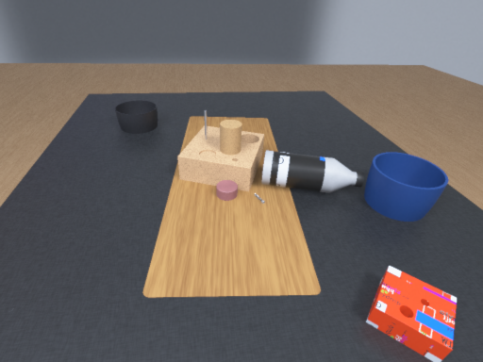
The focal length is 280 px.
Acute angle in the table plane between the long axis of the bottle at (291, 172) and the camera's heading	82°
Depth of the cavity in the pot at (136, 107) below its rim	4.8 centimetres
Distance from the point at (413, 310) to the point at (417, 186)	30.9 centimetres
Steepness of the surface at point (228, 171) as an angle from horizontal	90°
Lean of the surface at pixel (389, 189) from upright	2°
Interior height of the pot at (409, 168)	7.4 centimetres
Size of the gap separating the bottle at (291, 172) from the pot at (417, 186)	0.8 centimetres
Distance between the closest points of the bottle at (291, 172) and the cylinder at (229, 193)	4.9 centimetres
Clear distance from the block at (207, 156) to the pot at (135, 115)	16.4 centimetres
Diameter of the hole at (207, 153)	3.4 centimetres
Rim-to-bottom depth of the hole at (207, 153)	0.4 centimetres
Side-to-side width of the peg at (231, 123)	4.3 centimetres
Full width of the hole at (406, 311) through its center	1.5 centimetres
